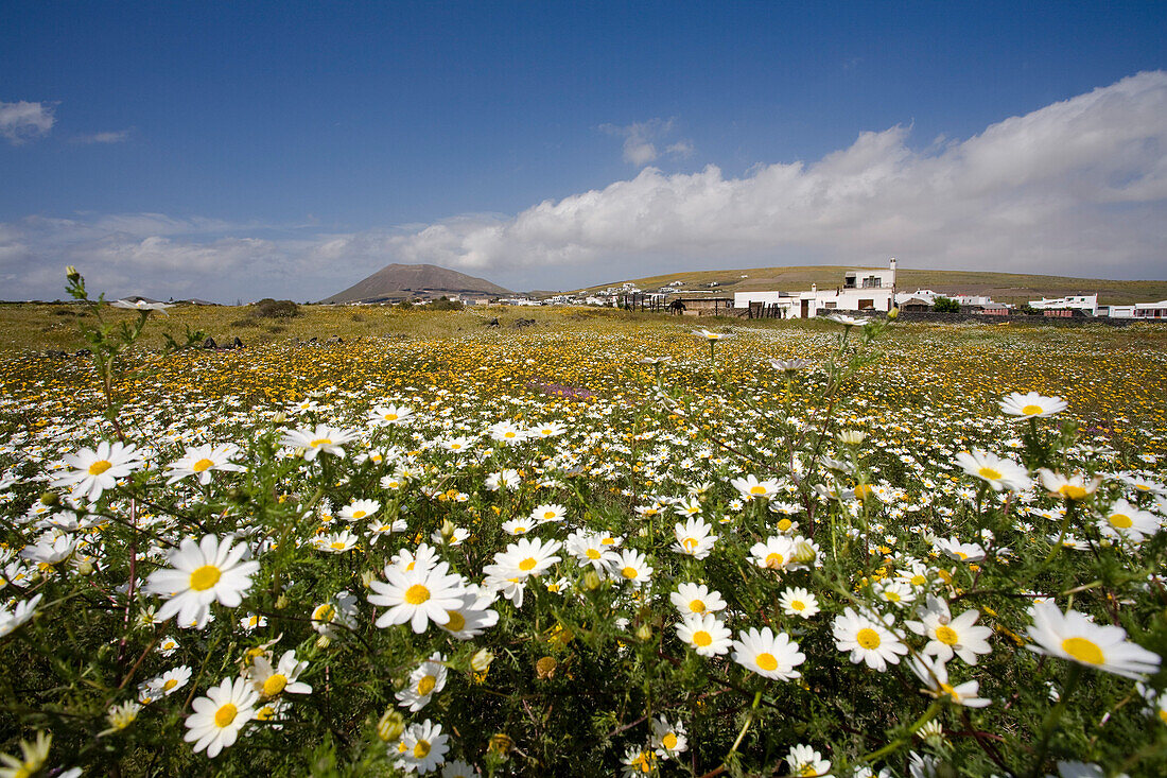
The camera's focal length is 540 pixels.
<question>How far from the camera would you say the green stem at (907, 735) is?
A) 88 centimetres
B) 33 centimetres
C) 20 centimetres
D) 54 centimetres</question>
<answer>C</answer>
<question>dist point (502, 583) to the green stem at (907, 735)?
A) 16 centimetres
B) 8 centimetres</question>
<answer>A</answer>
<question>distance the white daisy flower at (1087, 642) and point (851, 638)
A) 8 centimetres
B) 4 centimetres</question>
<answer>A</answer>
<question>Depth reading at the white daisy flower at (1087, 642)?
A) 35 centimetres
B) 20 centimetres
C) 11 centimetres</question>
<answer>B</answer>
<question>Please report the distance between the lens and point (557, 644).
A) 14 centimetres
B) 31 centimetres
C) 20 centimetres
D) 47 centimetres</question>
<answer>C</answer>
